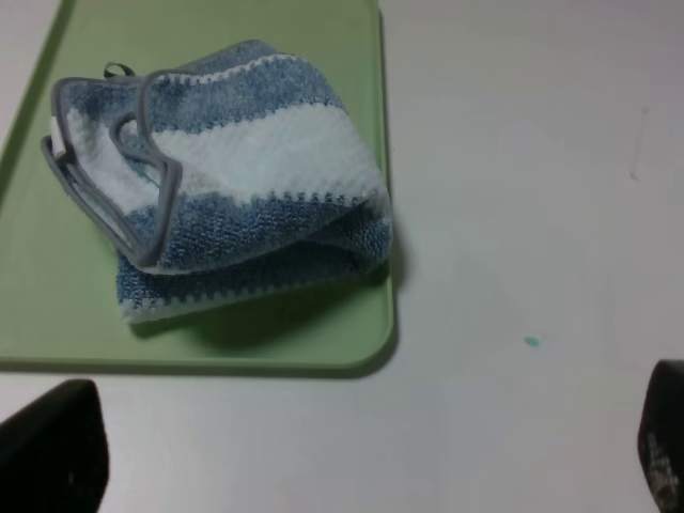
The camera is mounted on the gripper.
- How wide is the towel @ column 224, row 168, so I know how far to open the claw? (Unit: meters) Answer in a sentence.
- Measured across, the towel @ column 224, row 168 comes to 0.16 meters.
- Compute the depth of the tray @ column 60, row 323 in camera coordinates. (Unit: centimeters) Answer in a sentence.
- From the lens, the tray @ column 60, row 323 is about 39 centimeters away.
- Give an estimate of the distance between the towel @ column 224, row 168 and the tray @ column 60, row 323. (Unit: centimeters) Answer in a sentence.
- A straight line from the towel @ column 224, row 168 to the tray @ column 60, row 323 would be 14 centimeters long.
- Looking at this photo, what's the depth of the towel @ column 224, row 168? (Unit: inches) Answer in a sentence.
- In this image, the depth of the towel @ column 224, row 168 is roughly 14 inches.
